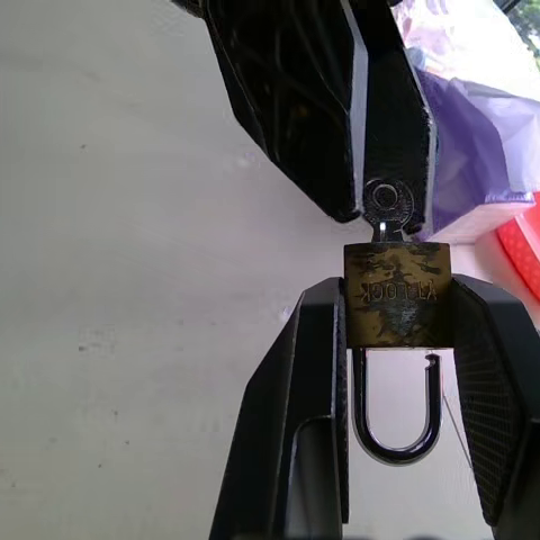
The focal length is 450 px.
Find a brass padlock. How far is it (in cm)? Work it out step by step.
Pixel: (396, 280)
Opposite edges: (398, 242), (398, 347)
Apparent size = 347 − 242 = 105 px
Real size ≈ 2.2 cm
Distance = focal length × real size / apparent size = 450 × 2.2 / 105 = 9.4 cm
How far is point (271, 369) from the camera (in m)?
0.068
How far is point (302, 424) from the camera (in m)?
0.059
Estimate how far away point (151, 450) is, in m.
0.157
